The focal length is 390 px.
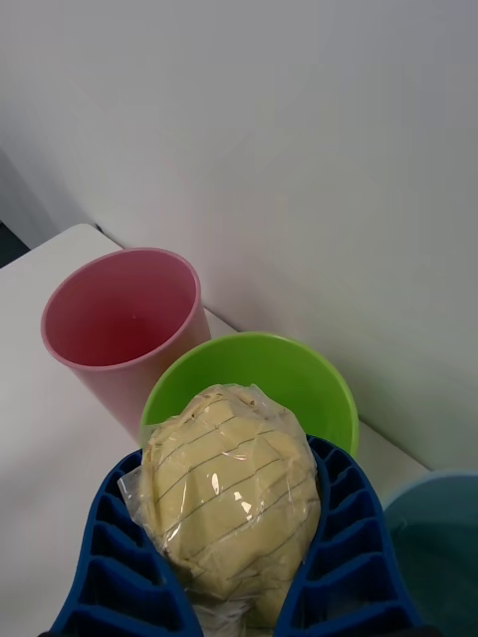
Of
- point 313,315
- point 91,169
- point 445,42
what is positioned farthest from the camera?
point 91,169

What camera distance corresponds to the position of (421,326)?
1.092 feet

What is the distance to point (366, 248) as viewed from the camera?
32.7 centimetres

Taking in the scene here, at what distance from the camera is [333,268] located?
37.3cm

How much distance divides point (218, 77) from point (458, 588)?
0.531 metres

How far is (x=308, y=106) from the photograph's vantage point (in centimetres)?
28.6

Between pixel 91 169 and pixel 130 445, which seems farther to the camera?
pixel 91 169

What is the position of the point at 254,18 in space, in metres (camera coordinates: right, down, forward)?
(0.014, -0.216, 0.275)

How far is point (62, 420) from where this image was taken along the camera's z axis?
57.0 centimetres

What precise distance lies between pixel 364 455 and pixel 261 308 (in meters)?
0.225

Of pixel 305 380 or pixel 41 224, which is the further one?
pixel 41 224

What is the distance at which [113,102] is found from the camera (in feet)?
1.618

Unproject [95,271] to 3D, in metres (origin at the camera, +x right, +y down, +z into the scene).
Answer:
(-0.157, -0.057, 0.439)

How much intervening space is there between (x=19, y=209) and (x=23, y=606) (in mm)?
1340

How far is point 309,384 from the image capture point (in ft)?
1.152

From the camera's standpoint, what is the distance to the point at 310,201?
343mm

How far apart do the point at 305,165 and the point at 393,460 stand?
354mm

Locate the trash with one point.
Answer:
(232, 487)
